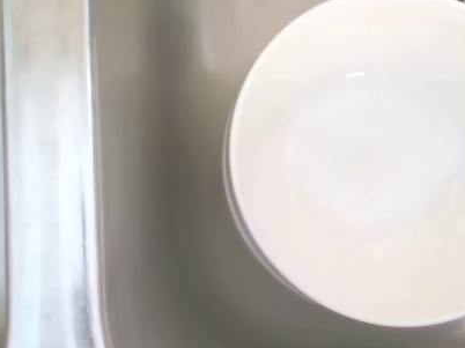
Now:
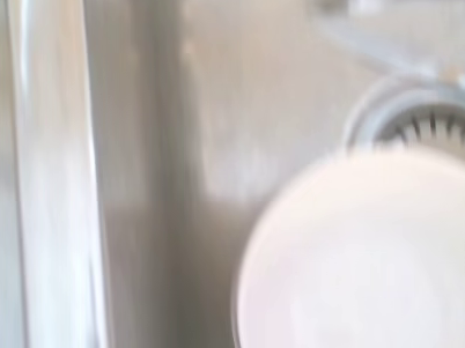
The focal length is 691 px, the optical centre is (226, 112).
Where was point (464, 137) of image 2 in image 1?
out of view
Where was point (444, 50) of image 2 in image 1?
out of view
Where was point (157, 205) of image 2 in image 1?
[151, 62]
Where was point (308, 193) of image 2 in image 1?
[311, 33]
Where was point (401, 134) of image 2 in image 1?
hidden
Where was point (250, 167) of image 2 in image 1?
[249, 29]
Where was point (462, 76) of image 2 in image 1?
out of view
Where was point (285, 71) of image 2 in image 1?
out of view
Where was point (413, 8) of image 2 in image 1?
out of view
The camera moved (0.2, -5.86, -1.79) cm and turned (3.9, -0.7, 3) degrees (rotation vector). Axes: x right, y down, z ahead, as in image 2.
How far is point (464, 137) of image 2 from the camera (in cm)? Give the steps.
Match in image 1: out of view, so can't triangulate
Depth by eye ≈ 45.3 cm
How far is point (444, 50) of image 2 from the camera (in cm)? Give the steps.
Match in image 1: out of view, so can't triangulate
Depth by eye ≈ 46.0 cm
